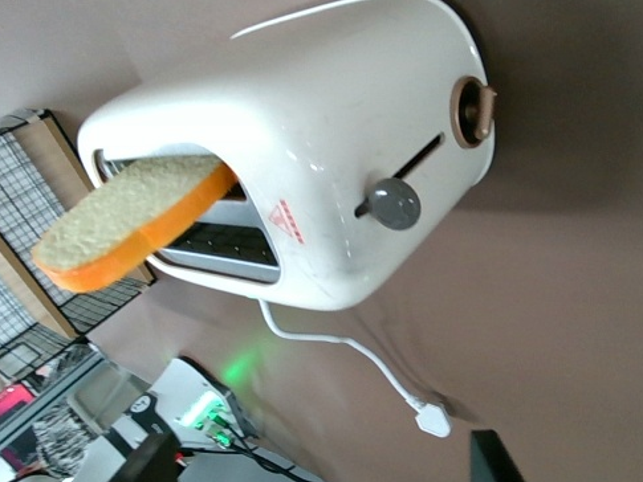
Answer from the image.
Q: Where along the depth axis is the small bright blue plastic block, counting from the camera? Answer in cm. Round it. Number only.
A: not in frame
